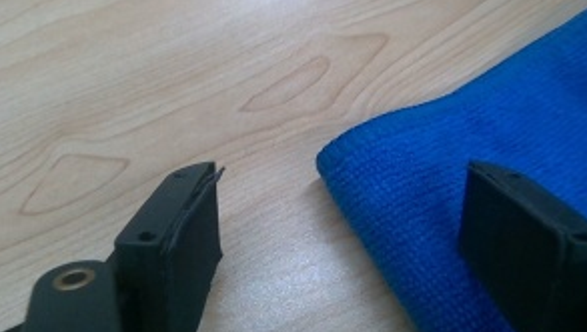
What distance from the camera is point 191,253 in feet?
0.256

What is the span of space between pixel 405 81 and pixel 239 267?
0.277 feet

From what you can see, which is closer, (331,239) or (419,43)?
(331,239)

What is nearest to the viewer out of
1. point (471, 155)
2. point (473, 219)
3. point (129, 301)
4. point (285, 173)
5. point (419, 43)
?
point (129, 301)

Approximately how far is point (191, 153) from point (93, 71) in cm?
4.6

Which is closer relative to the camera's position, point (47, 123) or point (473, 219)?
point (473, 219)

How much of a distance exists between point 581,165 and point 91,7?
16.5 centimetres

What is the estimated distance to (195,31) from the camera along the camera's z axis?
15.3 cm

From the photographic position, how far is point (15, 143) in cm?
12.8

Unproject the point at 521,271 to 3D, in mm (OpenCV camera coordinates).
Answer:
(39, 18, 74)

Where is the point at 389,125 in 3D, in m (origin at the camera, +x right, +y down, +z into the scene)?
(0.022, -0.009, 0.101)

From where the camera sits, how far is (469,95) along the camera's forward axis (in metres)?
0.124

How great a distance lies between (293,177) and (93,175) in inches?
2.28

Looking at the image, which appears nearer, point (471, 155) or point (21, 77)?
point (471, 155)

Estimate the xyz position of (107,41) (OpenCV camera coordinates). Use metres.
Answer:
(-0.064, -0.043, 0.148)

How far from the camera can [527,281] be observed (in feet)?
0.237

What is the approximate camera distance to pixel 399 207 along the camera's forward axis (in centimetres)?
9.2

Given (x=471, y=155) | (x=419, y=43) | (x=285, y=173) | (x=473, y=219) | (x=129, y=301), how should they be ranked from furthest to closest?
(x=419, y=43) > (x=285, y=173) > (x=471, y=155) > (x=473, y=219) > (x=129, y=301)

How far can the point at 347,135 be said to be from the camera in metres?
0.097

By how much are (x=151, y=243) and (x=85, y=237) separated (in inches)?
2.40

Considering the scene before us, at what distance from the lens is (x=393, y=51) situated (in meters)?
0.156

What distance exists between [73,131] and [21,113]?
0.018m

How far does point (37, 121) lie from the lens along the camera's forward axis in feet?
0.434
